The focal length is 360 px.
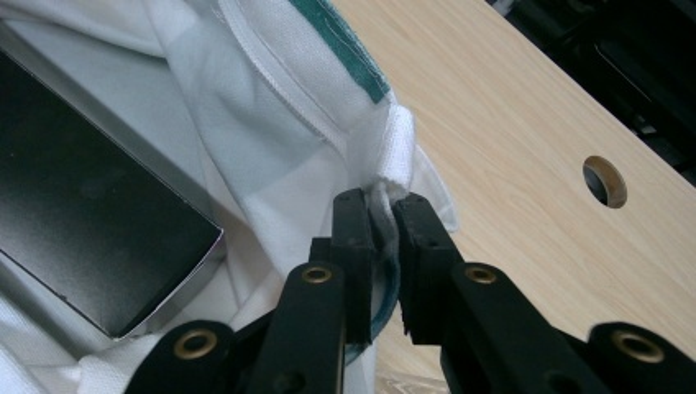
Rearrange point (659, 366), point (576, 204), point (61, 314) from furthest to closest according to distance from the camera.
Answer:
point (576, 204), point (61, 314), point (659, 366)

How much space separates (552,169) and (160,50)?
0.955 ft

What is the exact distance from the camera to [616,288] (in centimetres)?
26.7

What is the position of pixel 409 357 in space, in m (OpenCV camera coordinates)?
(0.035, 0.089, 0.198)

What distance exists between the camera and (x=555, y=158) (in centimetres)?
29.6

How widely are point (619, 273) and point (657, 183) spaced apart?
0.120 meters

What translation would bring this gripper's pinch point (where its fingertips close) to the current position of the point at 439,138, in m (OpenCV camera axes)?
(0.058, -0.049, 0.149)

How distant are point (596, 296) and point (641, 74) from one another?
85.6 cm

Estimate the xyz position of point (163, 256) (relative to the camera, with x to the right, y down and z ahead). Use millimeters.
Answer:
(-64, 21, 123)

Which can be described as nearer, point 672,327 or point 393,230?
point 393,230

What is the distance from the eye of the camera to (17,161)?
119mm

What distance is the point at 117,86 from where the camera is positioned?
196mm

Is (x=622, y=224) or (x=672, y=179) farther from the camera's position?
(x=672, y=179)

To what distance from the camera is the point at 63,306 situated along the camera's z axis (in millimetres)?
151

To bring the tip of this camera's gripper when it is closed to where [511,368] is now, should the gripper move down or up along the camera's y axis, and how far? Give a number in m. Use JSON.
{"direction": "down", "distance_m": 0.017}

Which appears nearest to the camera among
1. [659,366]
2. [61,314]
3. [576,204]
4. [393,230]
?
[659,366]

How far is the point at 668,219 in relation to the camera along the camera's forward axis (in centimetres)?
31.6

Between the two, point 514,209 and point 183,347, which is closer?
point 183,347

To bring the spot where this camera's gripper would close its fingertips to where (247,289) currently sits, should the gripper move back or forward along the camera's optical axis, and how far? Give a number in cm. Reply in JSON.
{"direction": "forward", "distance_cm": 6.4}

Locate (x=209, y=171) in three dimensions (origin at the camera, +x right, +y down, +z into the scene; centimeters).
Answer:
(-7.4, -1.3, 19.1)

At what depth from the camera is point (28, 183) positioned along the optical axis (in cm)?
11.8

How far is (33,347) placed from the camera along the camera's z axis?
13.4cm

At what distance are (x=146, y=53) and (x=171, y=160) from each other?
60 millimetres

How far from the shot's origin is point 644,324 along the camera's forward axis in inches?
10.35

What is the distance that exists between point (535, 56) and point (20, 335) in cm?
40.8

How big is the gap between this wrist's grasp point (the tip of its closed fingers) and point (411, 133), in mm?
32

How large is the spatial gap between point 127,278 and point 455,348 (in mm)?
106
